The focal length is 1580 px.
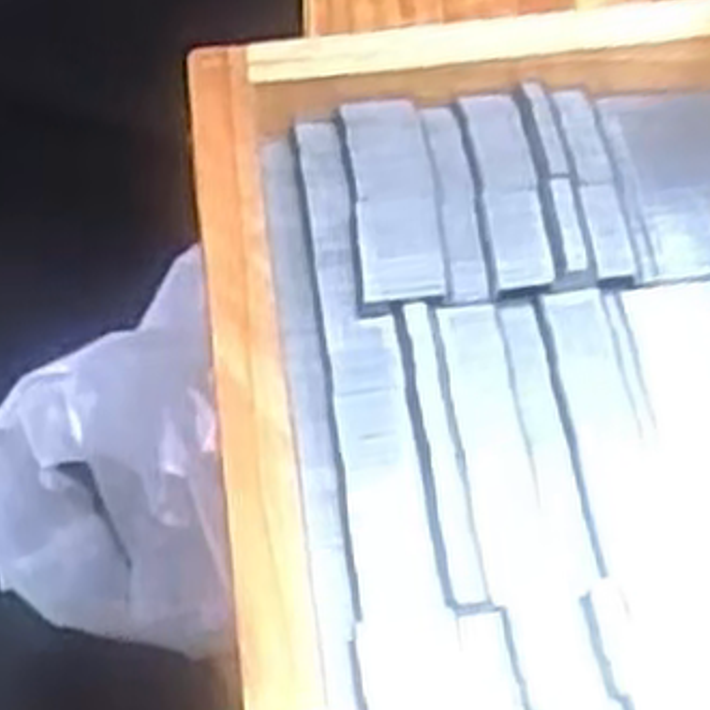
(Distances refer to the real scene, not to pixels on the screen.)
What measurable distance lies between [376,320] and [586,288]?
0.041 meters

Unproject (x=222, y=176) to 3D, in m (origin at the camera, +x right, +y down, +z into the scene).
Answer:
(-0.025, -0.034, 0.300)

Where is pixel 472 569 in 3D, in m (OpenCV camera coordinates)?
(0.019, 0.035, 0.260)

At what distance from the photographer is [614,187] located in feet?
1.030

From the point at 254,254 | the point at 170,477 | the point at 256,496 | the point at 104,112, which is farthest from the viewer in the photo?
the point at 104,112

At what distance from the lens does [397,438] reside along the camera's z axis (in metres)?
0.279

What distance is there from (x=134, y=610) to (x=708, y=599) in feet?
1.488

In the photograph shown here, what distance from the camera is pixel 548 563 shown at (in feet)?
0.858

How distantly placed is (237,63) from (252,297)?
0.063m

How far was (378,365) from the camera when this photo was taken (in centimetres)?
28.9

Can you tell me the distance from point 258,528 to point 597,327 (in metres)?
0.083

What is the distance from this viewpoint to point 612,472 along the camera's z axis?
0.906 feet

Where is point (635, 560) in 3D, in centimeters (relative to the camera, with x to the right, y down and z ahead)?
(4.6, 3.4, 26.2)

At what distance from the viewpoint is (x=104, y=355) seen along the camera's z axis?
0.628m

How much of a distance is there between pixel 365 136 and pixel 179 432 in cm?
32.8

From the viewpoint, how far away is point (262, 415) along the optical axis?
0.265 metres

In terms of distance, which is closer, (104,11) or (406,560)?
(406,560)

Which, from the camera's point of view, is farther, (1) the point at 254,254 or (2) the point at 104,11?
(2) the point at 104,11

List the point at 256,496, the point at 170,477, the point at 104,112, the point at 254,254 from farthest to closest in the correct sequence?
the point at 104,112
the point at 170,477
the point at 254,254
the point at 256,496

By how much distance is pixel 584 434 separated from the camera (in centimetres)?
28.3

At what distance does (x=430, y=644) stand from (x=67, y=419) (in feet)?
1.306

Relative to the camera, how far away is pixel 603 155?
12.61 inches
